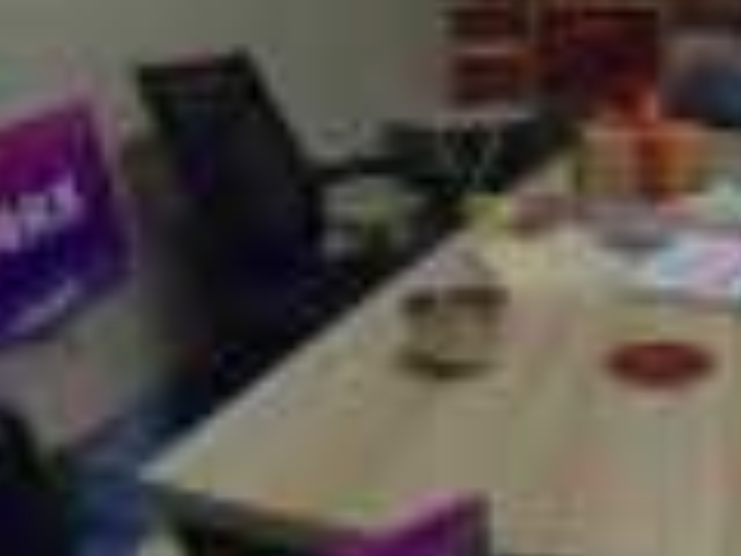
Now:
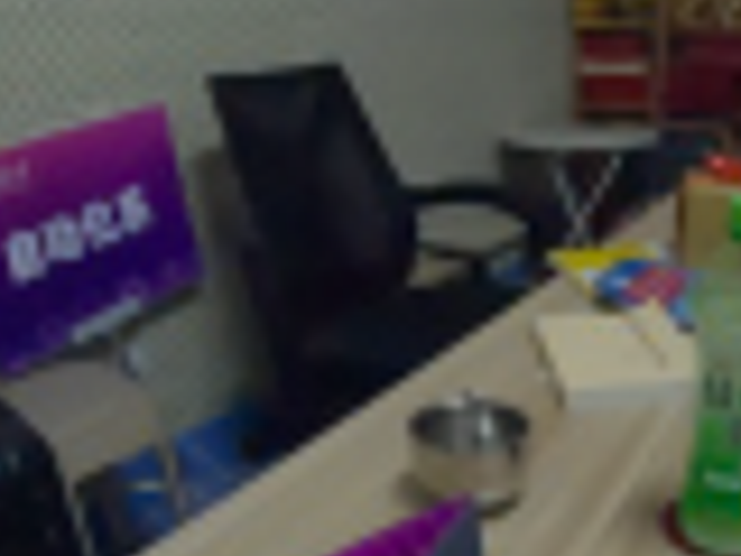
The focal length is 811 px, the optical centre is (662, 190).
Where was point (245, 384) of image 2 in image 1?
[175, 362]
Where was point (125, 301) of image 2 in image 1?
[63, 288]
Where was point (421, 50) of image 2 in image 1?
[313, 39]
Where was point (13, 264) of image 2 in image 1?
out of view
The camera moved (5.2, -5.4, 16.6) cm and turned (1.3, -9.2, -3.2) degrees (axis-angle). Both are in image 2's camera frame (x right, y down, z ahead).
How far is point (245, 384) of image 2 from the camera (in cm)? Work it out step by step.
Match in image 1: (175, 362)
Lens distortion: too large to triangulate
Depth by eye ≈ 185.4 cm
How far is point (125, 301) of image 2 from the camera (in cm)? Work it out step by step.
Match in image 1: (63, 288)
Lens distortion: too large to triangulate
Depth by eye ≈ 140.0 cm
